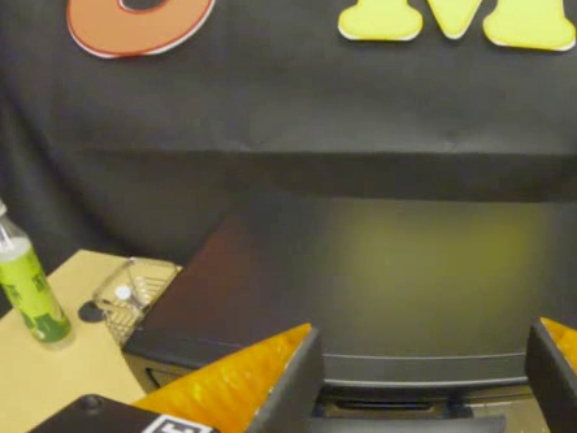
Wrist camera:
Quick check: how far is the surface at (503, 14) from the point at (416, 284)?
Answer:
17.4 inches.
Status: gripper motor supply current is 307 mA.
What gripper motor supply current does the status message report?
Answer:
The reported gripper motor supply current is 307 mA.
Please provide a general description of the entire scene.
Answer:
A dark, glossy panel resembling a screen stands in front of a black cloth backdrop decorated with large cut-out letters. To the left, a bottle and a small wire basket rest on a light wooden surface. Parts of a gripper with orange pads are visible along the lower edge of the view.
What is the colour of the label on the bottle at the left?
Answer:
Green
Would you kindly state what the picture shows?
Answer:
The picture shows a gripper's view of a dark, screen-like panel before a black cloth, with a bottle and a wire basket on a light wooden surface at the left.
